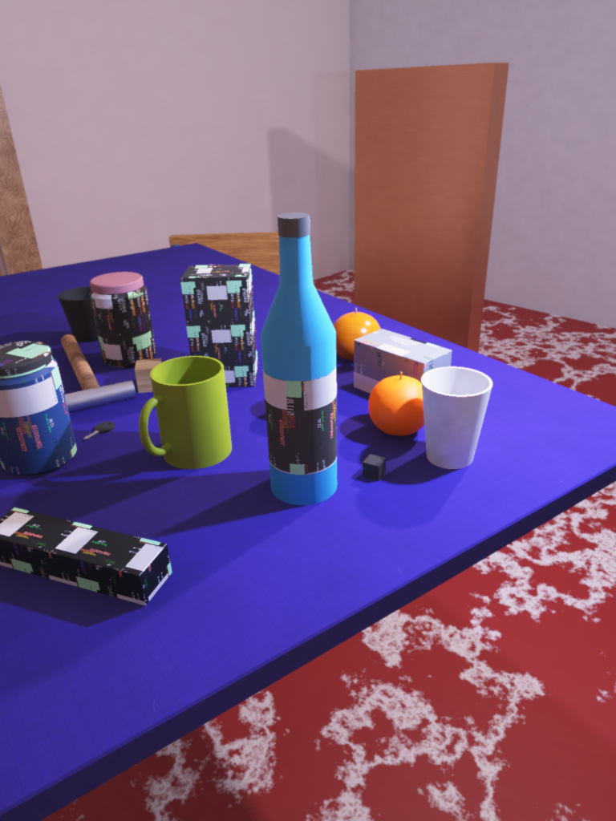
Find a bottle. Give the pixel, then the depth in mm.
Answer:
(299, 376), 608 mm

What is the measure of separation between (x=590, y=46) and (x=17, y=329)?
329.3 cm

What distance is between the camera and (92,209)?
129.36 inches

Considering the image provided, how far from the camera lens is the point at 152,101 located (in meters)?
3.33

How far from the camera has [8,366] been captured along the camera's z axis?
683 mm

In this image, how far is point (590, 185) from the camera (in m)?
3.41

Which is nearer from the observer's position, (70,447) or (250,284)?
(70,447)

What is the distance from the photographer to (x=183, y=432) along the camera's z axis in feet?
2.39

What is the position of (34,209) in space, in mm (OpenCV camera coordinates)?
(-1353, -995, 3080)

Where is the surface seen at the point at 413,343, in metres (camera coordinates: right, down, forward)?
(0.150, -0.095, 0.884)

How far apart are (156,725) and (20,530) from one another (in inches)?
9.81

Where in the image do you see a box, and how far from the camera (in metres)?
(222, 319), 0.901 metres

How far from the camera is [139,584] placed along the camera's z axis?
54.4 centimetres

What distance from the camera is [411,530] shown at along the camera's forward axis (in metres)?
0.64

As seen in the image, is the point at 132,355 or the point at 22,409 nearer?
the point at 22,409

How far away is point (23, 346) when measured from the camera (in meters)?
0.73

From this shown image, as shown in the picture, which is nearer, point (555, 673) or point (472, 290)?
point (555, 673)

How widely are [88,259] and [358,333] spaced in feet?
9.12

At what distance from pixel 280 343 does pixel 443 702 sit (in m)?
1.21
